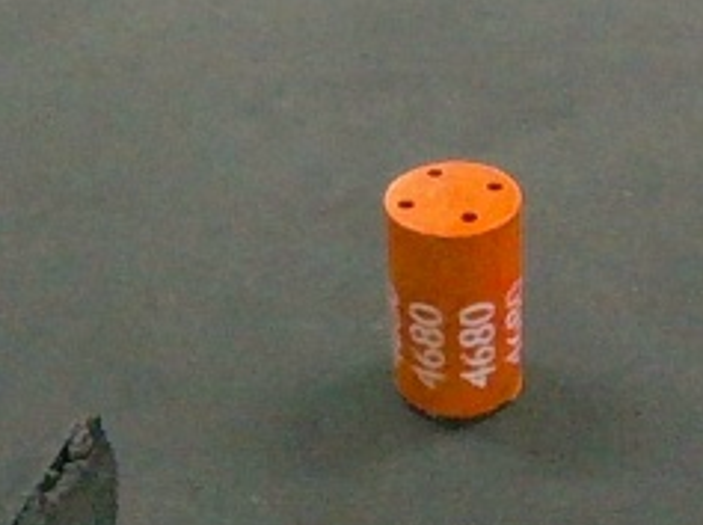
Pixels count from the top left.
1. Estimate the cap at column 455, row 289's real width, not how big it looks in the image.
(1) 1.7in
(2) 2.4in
(1)
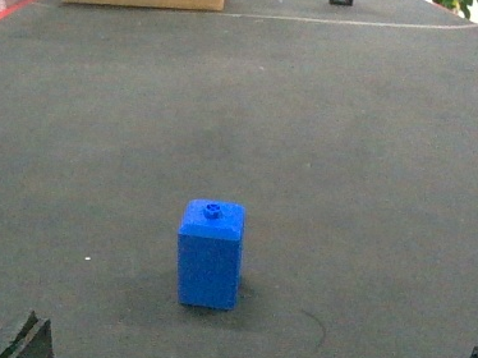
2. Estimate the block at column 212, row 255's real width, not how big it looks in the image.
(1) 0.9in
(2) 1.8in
(2)
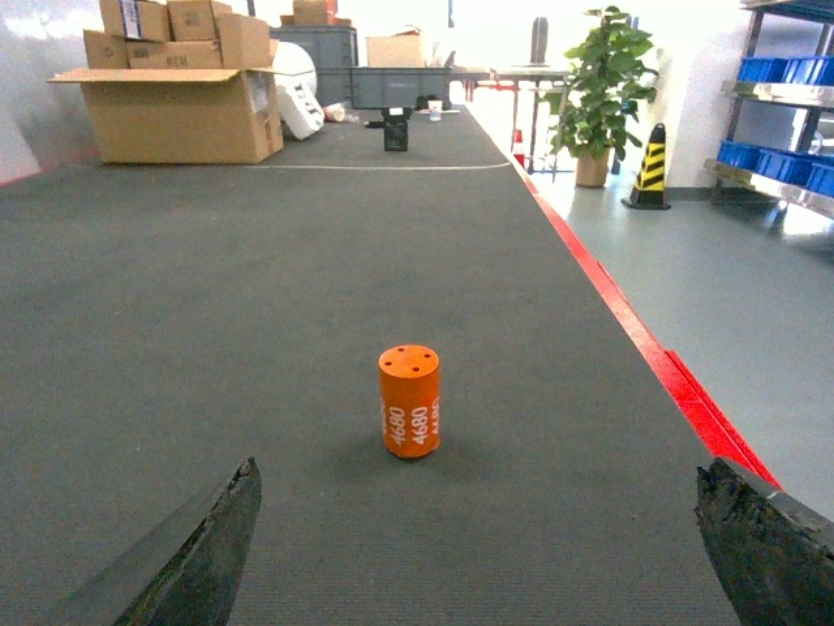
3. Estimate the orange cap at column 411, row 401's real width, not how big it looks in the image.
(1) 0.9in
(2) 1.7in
(2)
